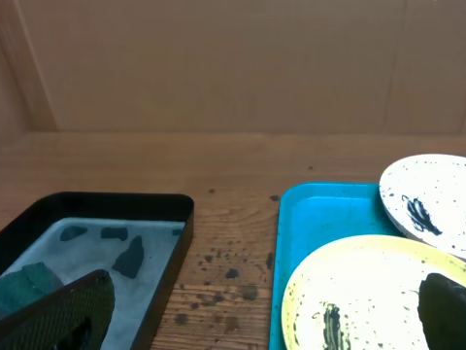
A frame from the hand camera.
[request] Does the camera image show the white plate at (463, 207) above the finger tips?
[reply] Yes.
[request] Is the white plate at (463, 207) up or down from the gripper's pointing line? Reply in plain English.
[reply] To aim directly at the white plate at (463, 207), the end effector must shift, in its own frame, down.
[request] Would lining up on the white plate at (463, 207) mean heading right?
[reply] Yes.
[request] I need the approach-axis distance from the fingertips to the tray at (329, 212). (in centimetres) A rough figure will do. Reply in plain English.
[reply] For the fingertips to be even with the tray at (329, 212), the arm must advance 26cm.
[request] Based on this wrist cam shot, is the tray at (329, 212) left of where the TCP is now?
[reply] No.
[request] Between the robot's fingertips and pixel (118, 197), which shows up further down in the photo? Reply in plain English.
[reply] The robot's fingertips are further down in the photo.
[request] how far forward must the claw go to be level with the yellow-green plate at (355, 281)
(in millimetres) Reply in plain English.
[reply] Along where the gripper points, the separation between its tips and the yellow-green plate at (355, 281) is 148mm.
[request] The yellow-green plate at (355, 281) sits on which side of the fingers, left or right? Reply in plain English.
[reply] With the gripper as reference, the yellow-green plate at (355, 281) sits to the right.
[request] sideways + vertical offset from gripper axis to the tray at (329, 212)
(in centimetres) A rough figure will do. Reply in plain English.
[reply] To line the gripper up with the tray at (329, 212) in its own frame, it should move 8cm to the right and 14cm down.
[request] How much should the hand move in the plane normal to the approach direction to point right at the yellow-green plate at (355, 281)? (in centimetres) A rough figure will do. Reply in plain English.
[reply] In the gripper's frame, pointing the fingers straight at the yellow-green plate at (355, 281) calls for a shift of 8cm to the right and 14cm down.
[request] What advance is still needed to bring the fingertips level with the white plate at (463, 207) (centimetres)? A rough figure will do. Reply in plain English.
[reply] The along-axis distance from the fingertips to the white plate at (463, 207) works out to 25cm.
